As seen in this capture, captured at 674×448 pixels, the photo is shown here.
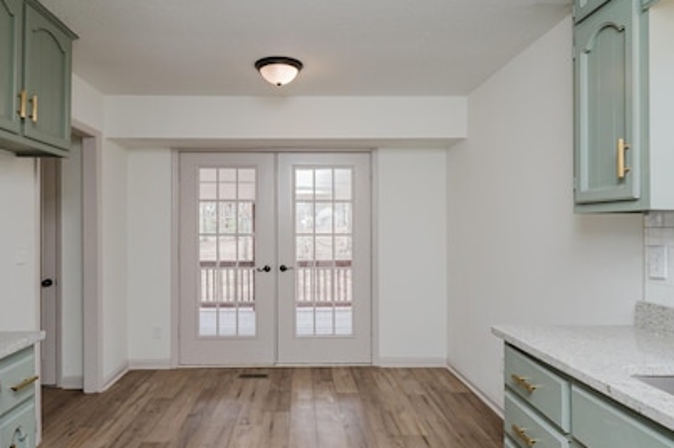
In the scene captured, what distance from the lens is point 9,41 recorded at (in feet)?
6.42

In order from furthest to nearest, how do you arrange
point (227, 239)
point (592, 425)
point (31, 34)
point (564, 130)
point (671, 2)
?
point (227, 239) > point (564, 130) > point (31, 34) > point (671, 2) > point (592, 425)

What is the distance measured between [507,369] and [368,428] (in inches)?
57.2

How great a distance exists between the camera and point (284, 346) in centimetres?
445

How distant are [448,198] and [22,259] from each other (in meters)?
3.50

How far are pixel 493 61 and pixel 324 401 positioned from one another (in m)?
2.68

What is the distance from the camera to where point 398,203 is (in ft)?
14.8

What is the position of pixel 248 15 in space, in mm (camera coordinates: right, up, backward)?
(-468, 1076, -2442)

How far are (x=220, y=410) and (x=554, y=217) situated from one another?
252cm

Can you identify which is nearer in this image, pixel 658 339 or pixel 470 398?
pixel 658 339

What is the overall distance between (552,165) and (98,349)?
11.3ft

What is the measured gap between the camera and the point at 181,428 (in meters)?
2.97

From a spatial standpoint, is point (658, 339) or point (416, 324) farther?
point (416, 324)

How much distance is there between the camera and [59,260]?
3604mm

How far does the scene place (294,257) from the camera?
447 centimetres

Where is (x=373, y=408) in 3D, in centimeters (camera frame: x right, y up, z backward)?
(25, -135, -344)

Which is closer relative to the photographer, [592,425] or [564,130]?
[592,425]

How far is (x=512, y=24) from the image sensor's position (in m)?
2.73

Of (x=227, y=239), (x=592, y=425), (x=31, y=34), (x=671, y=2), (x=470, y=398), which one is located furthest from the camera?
(x=227, y=239)

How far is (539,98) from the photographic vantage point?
9.67ft

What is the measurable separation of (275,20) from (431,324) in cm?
311

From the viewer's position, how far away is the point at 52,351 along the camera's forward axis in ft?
11.9

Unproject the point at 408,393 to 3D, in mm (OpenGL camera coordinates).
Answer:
(547, -1353, -3790)
